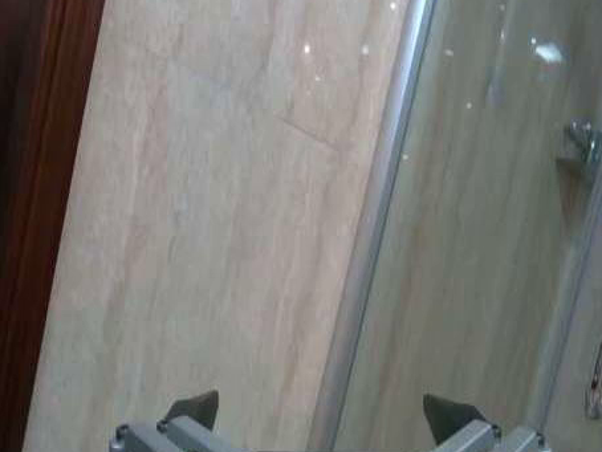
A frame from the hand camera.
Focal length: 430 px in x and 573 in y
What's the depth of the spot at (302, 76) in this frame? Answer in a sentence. The spot at (302, 76) appears at a camera distance of 70cm.
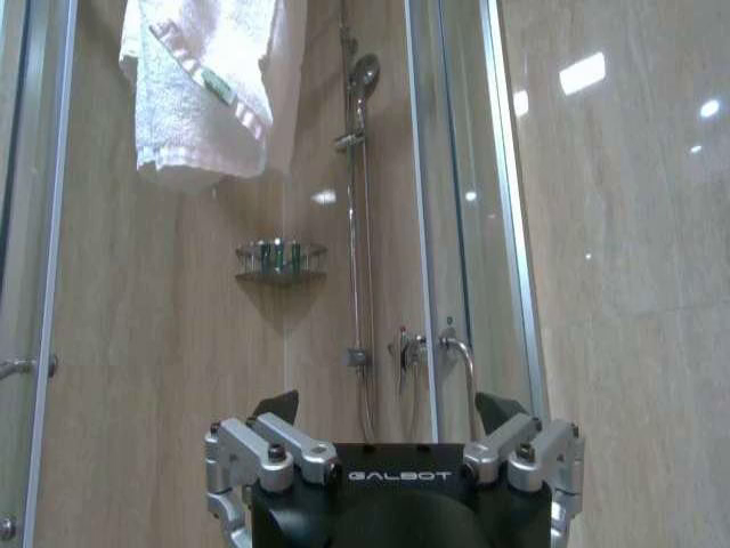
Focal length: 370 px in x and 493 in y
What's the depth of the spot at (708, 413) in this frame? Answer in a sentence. The spot at (708, 413) appears at a camera distance of 65cm.
